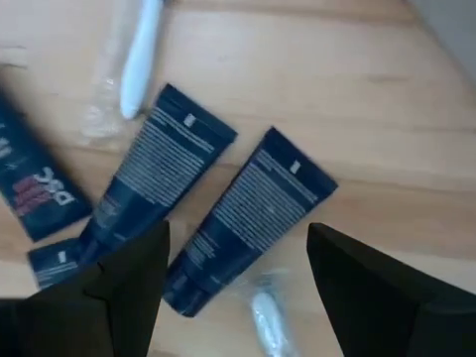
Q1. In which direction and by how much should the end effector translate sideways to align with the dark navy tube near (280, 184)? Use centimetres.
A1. Right by 2.4 cm

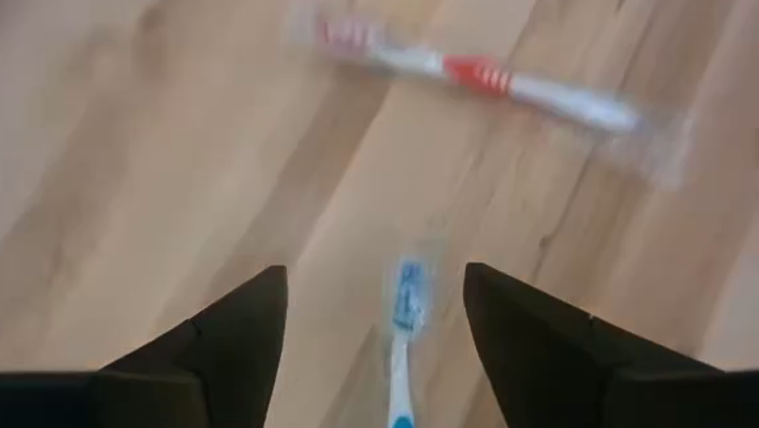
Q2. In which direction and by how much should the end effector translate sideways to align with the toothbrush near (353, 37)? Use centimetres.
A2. Left by 0.5 cm

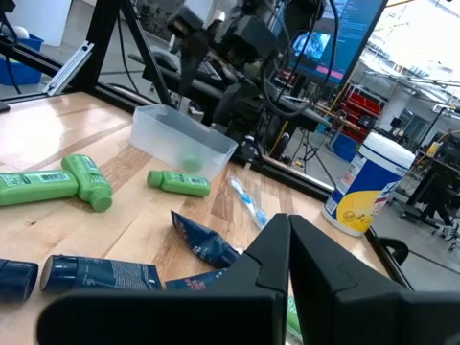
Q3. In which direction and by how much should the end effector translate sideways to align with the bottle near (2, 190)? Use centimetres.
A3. Left by 26.1 cm

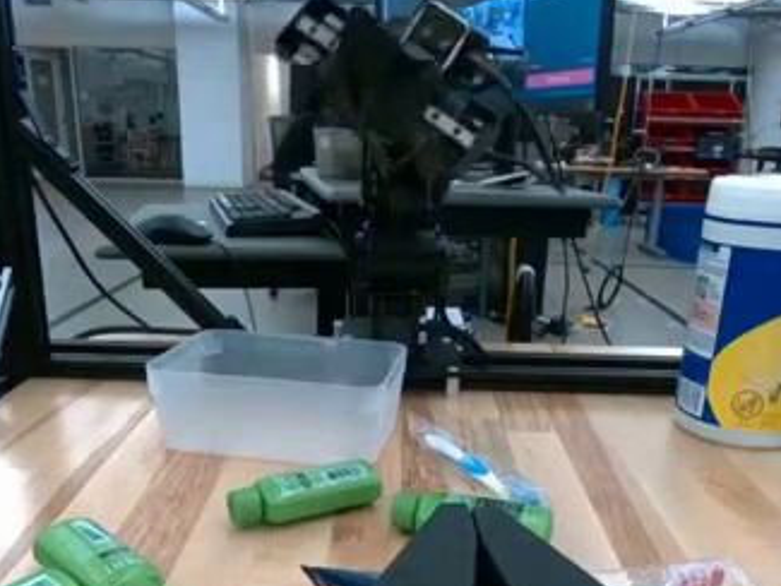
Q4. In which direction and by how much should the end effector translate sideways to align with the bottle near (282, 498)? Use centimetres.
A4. Left by 8.2 cm

